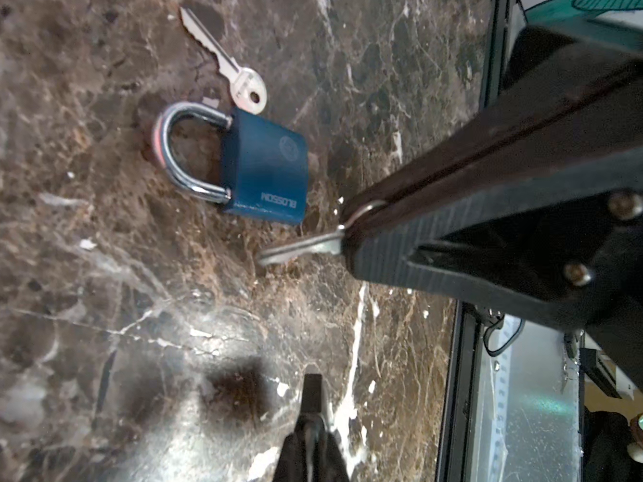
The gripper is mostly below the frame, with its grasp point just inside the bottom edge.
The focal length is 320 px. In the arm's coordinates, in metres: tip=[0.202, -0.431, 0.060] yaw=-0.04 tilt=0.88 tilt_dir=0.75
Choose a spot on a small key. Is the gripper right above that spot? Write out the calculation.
Small key: at (246, 84)
Spot straight below the gripper: (232, 415)
Gap right in the image ~ 0.000 m
Gap up in the image ~ 0.126 m
Image right, in the arm's axes = (cos(yaw), sin(yaw)) = (cos(-0.04), sin(-0.04)) = (0.999, -0.040)
Image up, in the arm's axes = (-sin(yaw), cos(yaw)) = (0.040, 0.999)
Move = gap right * image right + gap up * image up = 0.000 * (0.999, -0.040) + 0.126 * (0.040, 0.999) = (0.005, 0.126) m
Goal = tip + move = (0.202, -0.431) + (0.005, 0.126) = (0.207, -0.305) m
Length of the move = sqrt(0.005**2 + 0.126**2) = 0.126 m
Lined up (within 0.02 m)? 0.126 >= 0.02, so no
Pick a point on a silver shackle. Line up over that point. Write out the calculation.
Silver shackle: at (211, 193)
Spot straight below the gripper: (232, 415)
Gap right in the image ~ -0.017 m
Gap up in the image ~ 0.077 m
Image right, in the arm's axes = (cos(yaw), sin(yaw)) = (cos(-0.04), sin(-0.04)) = (0.999, -0.040)
Image up, in the arm's axes = (-sin(yaw), cos(yaw)) = (0.040, 0.999)
Move = gap right * image right + gap up * image up = -0.017 * (0.999, -0.040) + 0.077 * (0.040, 0.999) = (-0.014, 0.078) m
Goal = tip + move = (0.202, -0.431) + (-0.014, 0.078) = (0.188, -0.353) m
Length of the move = sqrt((-0.014)**2 + 0.078**2) = 0.079 m
Lined up before the move (within 0.02 m)? 0.079 >= 0.02, so no
